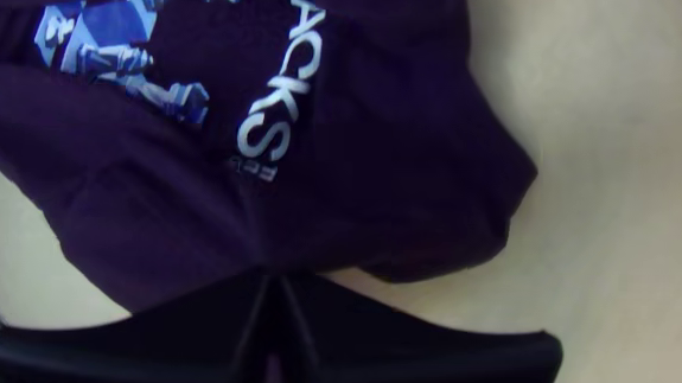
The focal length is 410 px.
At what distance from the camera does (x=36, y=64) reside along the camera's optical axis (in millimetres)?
270

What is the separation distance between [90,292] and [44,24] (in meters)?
0.243

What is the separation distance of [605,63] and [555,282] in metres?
0.104

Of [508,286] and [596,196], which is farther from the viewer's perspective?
[508,286]

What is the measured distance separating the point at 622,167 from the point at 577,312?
73 mm

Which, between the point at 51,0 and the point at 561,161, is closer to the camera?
the point at 561,161

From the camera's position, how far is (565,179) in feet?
0.546

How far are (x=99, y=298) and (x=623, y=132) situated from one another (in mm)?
384

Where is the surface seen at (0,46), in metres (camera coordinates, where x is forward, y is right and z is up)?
(0.274, -0.327, 0.140)

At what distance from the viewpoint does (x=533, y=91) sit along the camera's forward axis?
0.164 metres

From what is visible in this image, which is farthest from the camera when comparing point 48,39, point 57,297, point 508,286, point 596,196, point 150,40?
point 57,297

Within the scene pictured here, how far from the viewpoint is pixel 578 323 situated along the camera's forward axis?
174 millimetres

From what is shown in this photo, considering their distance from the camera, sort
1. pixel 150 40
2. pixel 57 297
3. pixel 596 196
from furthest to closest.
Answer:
pixel 57 297, pixel 150 40, pixel 596 196

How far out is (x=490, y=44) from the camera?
16.5 centimetres

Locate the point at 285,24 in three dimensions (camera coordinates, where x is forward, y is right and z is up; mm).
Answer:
(187, -26, 82)

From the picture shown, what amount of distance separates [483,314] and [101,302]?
0.296 m

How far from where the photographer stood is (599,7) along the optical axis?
0.474 ft

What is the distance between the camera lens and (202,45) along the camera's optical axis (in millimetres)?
205

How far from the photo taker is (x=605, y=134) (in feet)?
0.512

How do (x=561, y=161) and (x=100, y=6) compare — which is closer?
(x=561, y=161)

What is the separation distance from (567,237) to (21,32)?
0.440 metres

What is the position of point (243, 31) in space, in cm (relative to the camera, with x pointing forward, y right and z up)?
(19.6, -4.9, 8.3)

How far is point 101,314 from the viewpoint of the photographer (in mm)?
301
